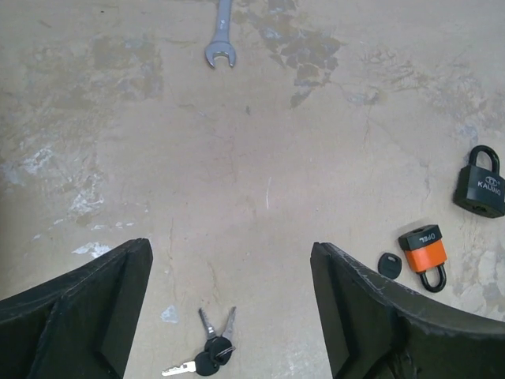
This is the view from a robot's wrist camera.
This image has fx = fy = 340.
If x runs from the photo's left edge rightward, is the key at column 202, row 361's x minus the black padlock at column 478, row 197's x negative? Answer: yes
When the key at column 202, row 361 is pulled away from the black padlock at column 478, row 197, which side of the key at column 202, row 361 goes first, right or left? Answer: left
